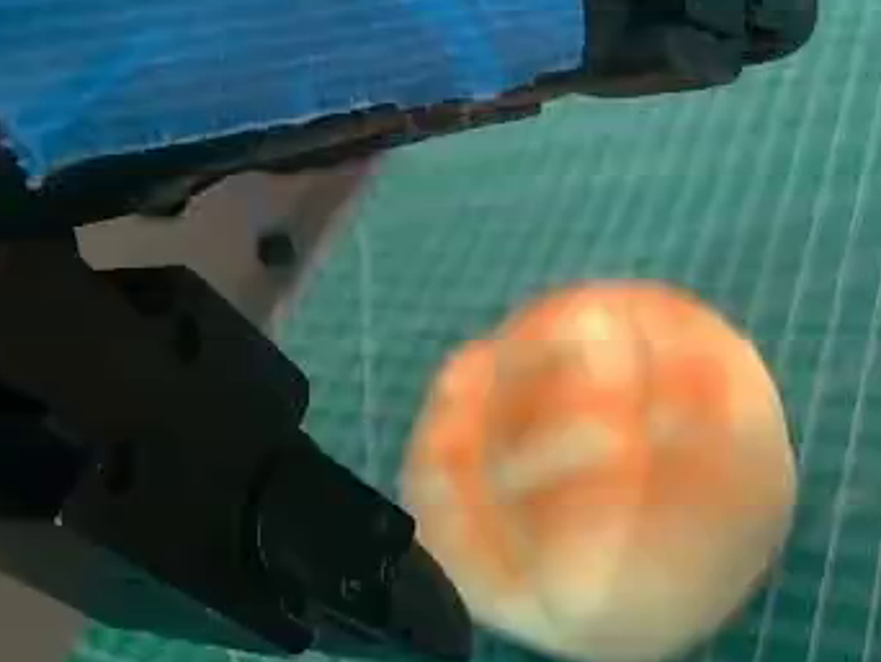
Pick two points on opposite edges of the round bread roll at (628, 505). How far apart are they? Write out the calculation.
True span ≈ 7.1 cm
Opposite edges: (505, 321), (713, 631)
Span in pixels = √((713 − 505)² + (631 − 321)²) = 373 px
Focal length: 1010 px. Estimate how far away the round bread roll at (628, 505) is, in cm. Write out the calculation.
Distance from the camera = focal length × true span ÷ span in pixels = 1010 × 7.1 ÷ 373 = 19.2 cm
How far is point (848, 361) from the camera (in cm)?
22.6
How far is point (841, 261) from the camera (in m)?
0.246
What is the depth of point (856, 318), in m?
0.233
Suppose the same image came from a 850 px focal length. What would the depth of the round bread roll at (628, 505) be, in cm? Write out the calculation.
Distance from the camera = focal length × true span ÷ span in pixels = 850 × 7.1 ÷ 373 = 16.2 cm
